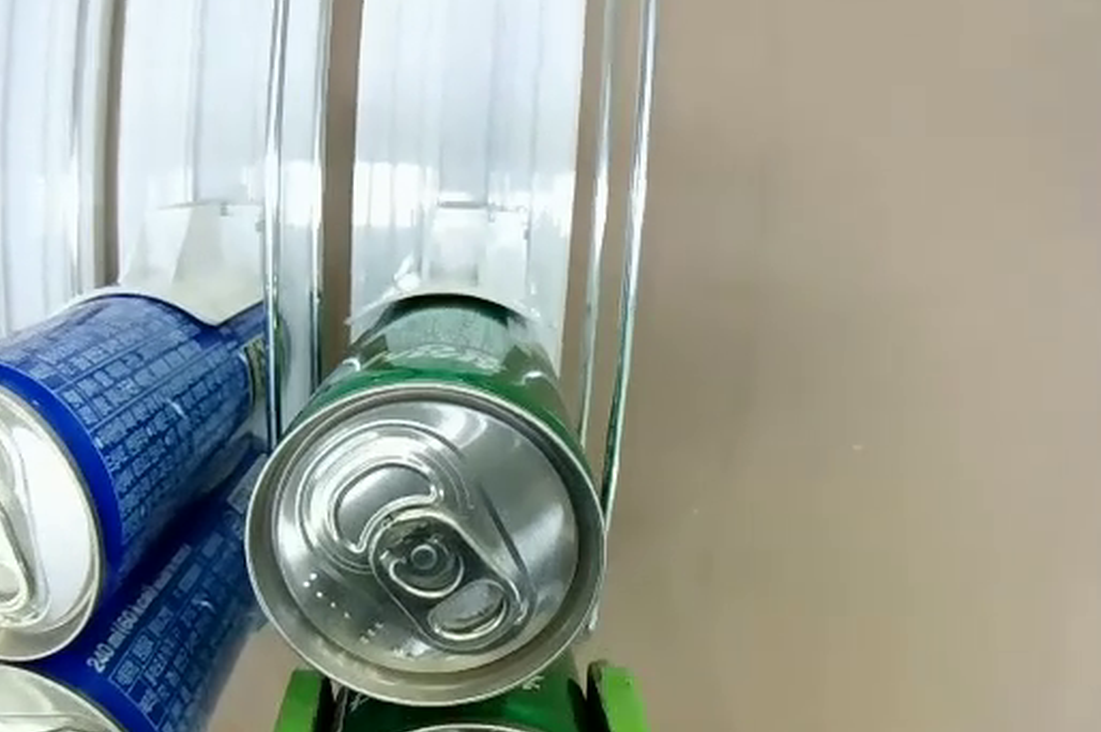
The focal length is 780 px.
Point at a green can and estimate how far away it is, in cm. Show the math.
Pixel: (425, 521)
Edge pixels: (251, 570), (579, 451)
Span in the image = √((579 − 251)² + (570 − 451)²) = 349 px
Real span ≈ 5.0 cm
Distance from the camera = focal length × real span / span in the image = 780 × 5.0 / 349 = 11.2 cm
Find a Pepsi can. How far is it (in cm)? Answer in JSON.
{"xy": [31, 467], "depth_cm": 10.7}
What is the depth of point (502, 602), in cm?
11.3
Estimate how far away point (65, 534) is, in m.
0.110
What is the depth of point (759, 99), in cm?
21.3
